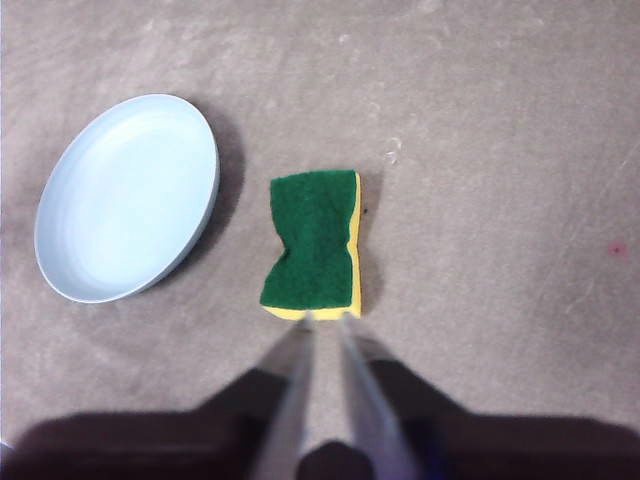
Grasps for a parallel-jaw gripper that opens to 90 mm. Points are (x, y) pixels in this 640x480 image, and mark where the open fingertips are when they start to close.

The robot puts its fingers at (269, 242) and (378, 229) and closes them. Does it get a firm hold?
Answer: Yes

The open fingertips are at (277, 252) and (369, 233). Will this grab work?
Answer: Yes

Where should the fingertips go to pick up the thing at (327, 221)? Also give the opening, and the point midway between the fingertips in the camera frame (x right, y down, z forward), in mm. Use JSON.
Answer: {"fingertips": [[272, 251], [374, 243]], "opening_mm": 80, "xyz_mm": [-5, 7, 327]}

